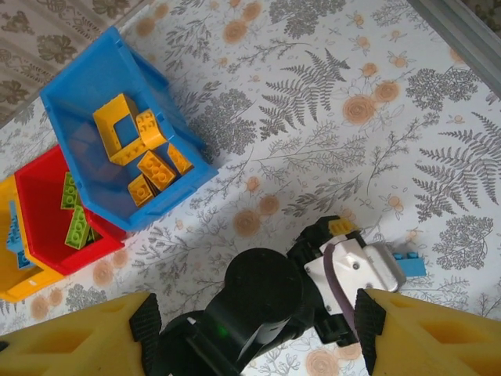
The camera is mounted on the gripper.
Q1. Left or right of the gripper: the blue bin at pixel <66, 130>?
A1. Left for the blue bin at pixel <66, 130>.

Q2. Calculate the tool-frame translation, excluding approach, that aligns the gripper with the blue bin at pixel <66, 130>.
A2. You'd move 265 millimetres left and 37 millimetres down.

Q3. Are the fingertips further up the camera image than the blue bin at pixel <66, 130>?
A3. No.

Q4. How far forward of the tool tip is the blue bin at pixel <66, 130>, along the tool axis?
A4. 361 millimetres from the fingertips.

